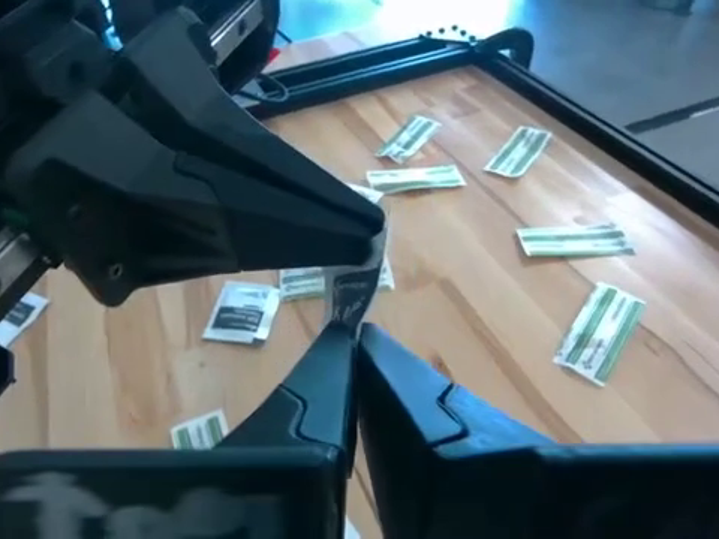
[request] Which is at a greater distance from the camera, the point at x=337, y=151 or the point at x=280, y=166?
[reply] the point at x=337, y=151
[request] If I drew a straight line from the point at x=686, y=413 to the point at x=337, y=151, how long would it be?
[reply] approximately 36.5 centimeters
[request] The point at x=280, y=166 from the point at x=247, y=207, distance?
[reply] approximately 1.4 centimeters
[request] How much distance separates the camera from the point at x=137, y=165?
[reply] approximately 11.0 centimeters
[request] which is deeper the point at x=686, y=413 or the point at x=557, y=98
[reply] the point at x=557, y=98
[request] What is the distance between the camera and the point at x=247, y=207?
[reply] approximately 11.4 centimeters
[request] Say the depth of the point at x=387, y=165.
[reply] approximately 49.4 centimeters
